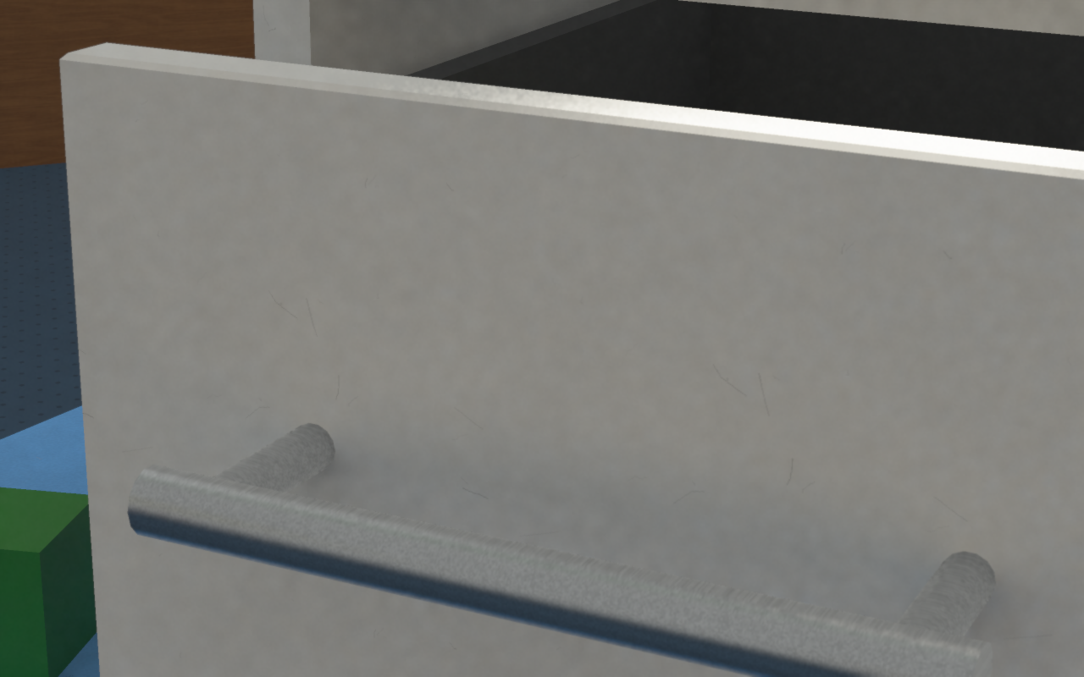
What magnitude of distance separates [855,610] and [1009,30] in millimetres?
264

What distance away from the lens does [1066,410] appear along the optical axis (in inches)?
10.98

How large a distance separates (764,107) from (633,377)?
26.8cm

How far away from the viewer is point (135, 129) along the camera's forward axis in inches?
13.19

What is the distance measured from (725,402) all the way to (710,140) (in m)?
0.038

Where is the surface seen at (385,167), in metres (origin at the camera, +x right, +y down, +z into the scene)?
(-0.023, -0.026, 0.316)

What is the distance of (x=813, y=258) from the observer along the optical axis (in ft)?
0.948

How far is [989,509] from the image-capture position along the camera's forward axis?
288 millimetres

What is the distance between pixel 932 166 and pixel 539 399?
0.072 meters

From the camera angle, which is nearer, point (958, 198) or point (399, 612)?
point (958, 198)

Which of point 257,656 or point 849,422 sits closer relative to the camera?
point 849,422

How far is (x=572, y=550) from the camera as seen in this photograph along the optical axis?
320 millimetres

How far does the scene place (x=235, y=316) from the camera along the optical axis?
1.105 feet

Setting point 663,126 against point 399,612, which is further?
point 399,612

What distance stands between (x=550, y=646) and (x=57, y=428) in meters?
0.258

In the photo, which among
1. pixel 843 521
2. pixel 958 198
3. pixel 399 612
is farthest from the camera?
pixel 399 612

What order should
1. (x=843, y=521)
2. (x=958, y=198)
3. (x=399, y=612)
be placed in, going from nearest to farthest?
(x=958, y=198) → (x=843, y=521) → (x=399, y=612)

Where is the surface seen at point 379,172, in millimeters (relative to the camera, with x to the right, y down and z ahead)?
(-24, -25, 317)

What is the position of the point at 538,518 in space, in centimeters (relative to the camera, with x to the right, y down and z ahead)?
(-0.1, 2.8, 32.2)

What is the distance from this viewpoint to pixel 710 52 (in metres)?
0.564

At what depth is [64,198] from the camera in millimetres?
3453

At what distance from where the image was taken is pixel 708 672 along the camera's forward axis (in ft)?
1.036

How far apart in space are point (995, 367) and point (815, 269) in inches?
1.10
